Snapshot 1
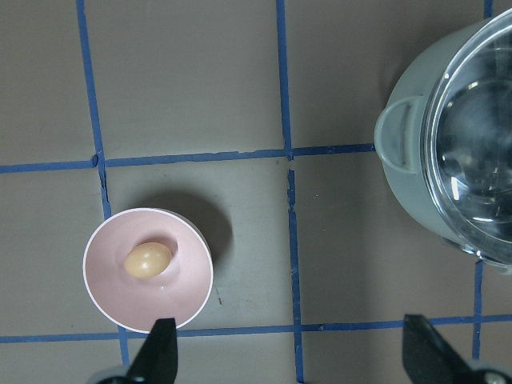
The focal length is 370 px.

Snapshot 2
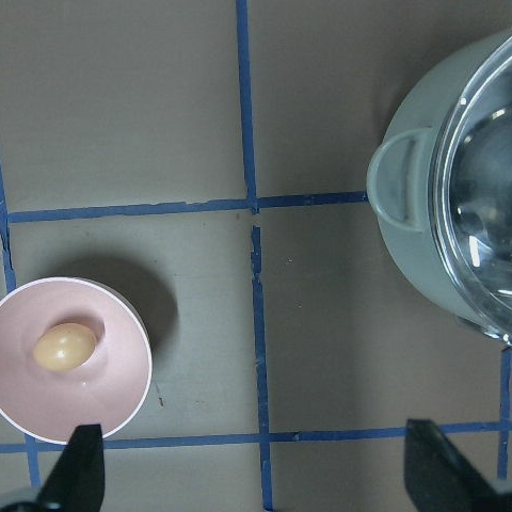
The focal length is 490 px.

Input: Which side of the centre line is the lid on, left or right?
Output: right
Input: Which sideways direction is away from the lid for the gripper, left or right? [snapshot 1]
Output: left
